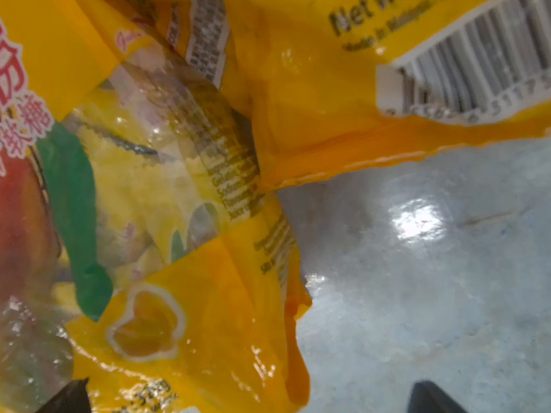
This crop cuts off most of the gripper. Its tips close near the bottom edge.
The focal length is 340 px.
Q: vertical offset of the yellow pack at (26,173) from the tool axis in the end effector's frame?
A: 2.0 inches up.
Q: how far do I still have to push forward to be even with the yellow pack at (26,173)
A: Approx. 1.2 inches.
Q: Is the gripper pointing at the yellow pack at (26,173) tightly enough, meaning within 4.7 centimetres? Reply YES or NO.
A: NO
